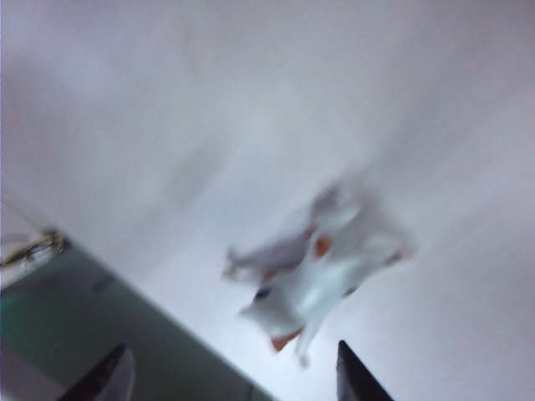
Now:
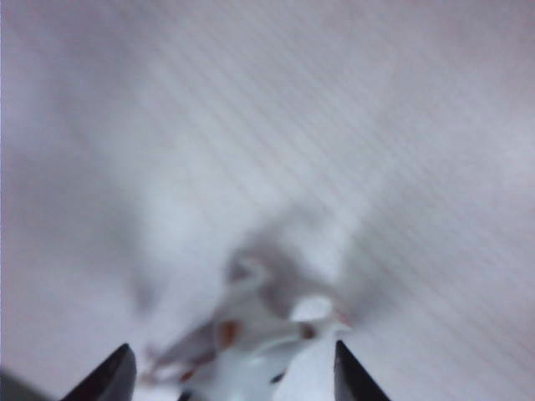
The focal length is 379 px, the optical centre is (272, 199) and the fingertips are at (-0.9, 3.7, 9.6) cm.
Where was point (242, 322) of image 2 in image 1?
[334, 240]
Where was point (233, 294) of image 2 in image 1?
[325, 217]
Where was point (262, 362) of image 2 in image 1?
[344, 275]
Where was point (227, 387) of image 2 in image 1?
[308, 288]
